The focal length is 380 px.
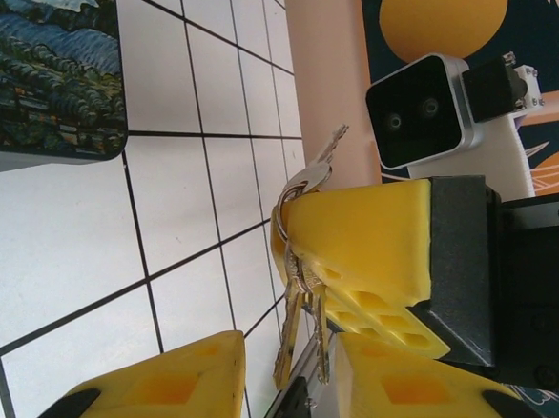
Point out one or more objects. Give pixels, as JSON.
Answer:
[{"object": "hanging keys", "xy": [289, 332]}]

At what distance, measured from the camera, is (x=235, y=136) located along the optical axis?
0.395 meters

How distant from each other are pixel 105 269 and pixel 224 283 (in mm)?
140

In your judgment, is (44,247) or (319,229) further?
(44,247)

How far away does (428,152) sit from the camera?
0.165 m

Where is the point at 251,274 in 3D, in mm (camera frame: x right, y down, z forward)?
(-30, 70, 402)

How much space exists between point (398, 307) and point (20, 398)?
18.2 cm

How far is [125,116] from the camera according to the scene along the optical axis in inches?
5.93

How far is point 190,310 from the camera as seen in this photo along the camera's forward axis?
0.298m

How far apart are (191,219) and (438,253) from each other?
241 mm

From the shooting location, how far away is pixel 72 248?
0.206 m

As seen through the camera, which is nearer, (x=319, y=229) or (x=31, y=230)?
(x=319, y=229)

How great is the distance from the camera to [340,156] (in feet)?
2.092

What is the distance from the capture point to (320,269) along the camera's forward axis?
0.317ft

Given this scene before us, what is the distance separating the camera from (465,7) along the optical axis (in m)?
0.555

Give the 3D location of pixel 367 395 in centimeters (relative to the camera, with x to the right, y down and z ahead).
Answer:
(1.5, 3.1, 6.2)

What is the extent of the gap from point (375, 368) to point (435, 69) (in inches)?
5.22

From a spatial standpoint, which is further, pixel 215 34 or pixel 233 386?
pixel 215 34
